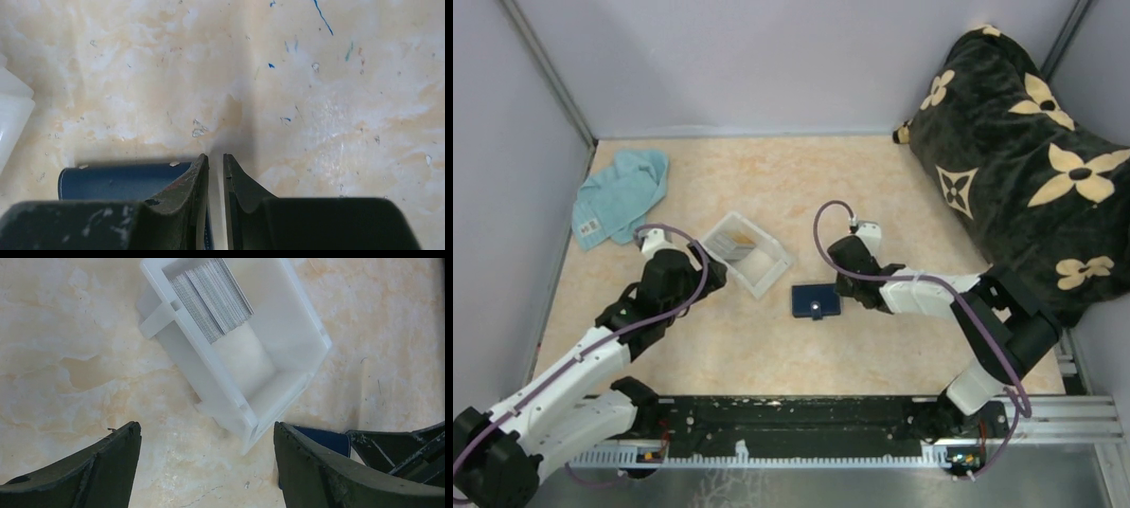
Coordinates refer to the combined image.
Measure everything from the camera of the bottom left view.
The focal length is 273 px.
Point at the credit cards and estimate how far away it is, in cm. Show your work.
Position in the image: (212, 296)
Edges: (194, 268), (231, 330)
Apparent size = √((231 − 194)² + (330 − 268)²) = 72 px
Real size ≈ 5.2 cm
Depth = focal length × real size / apparent size = 273 × 5.2 / 72 = 19.7 cm
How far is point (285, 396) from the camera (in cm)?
27.0
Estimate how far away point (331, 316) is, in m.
0.37
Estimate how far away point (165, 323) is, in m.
0.20
